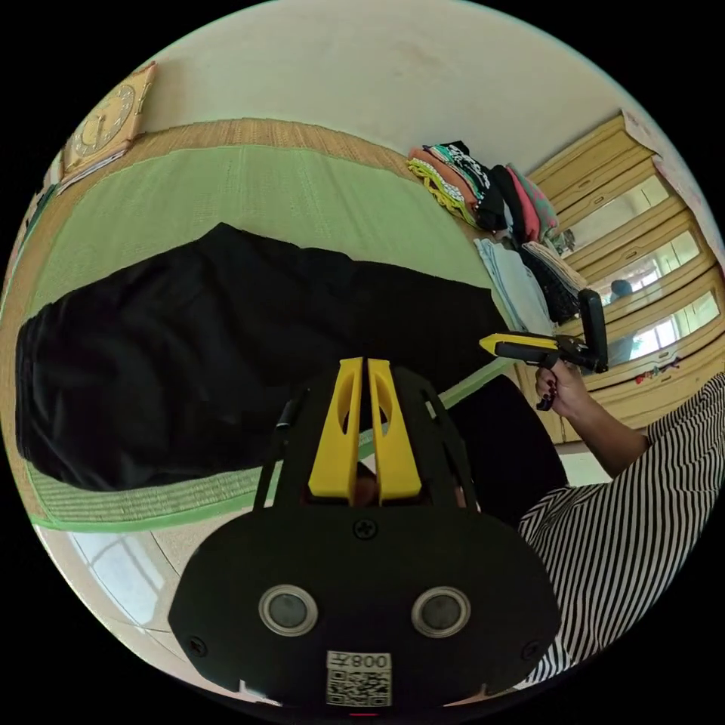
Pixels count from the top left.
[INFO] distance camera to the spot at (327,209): 433mm
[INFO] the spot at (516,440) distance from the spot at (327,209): 747mm
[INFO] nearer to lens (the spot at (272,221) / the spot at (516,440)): the spot at (272,221)
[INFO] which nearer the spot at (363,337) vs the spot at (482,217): the spot at (363,337)
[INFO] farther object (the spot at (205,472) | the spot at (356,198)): the spot at (356,198)
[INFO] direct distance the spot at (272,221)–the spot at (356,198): 292mm
